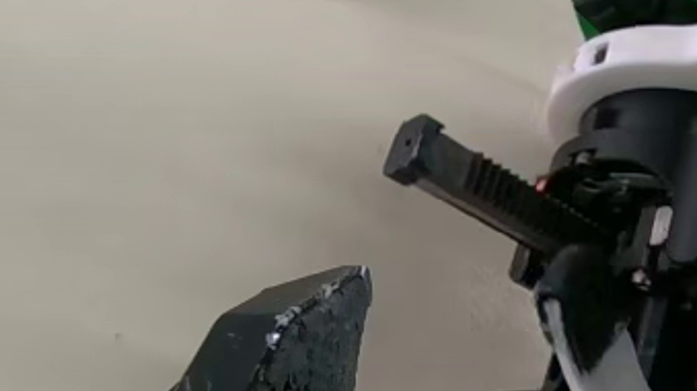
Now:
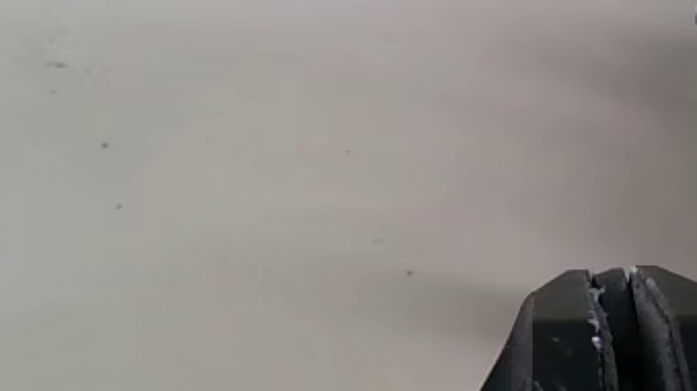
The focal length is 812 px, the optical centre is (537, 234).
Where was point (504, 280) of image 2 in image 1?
hidden
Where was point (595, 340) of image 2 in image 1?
on the gripper
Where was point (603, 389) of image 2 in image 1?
on the gripper
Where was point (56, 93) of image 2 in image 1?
out of view
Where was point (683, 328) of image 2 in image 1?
on the gripper
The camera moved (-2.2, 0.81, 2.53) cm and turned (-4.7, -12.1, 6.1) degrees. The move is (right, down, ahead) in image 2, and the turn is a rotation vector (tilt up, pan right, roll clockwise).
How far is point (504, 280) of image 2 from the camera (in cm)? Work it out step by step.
In image 1: hidden, so can't triangulate
Estimated depth ≈ 15.9 cm
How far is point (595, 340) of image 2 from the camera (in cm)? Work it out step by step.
In image 1: it moves with the camera, so can't triangulate
Estimated depth ≈ 7.5 cm
